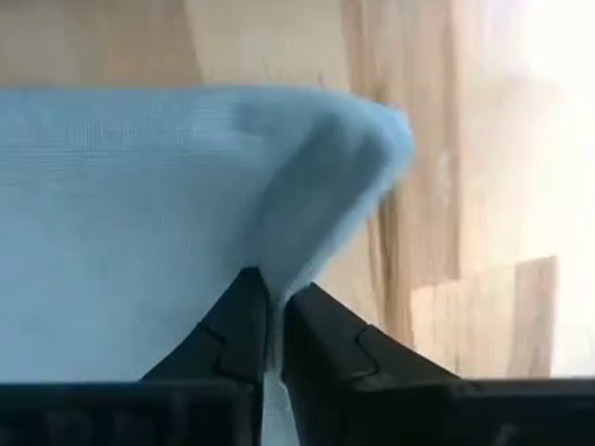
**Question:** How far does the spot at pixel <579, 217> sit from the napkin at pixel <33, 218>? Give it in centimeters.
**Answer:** approx. 14.4 cm

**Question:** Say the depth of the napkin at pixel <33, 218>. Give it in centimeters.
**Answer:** approx. 9.9 cm

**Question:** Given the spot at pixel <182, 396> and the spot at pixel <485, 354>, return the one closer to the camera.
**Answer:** the spot at pixel <182, 396>

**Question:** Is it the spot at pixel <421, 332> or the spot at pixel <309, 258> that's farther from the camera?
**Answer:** the spot at pixel <421, 332>

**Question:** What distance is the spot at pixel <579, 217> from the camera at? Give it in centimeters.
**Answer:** approx. 13.5 cm

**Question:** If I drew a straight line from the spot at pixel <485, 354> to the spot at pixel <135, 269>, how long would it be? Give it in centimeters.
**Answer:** approx. 10.8 cm

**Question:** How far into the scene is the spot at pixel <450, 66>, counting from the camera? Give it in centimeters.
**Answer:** approx. 11.2 cm

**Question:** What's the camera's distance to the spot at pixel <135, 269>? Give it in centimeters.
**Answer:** approx. 11.0 cm

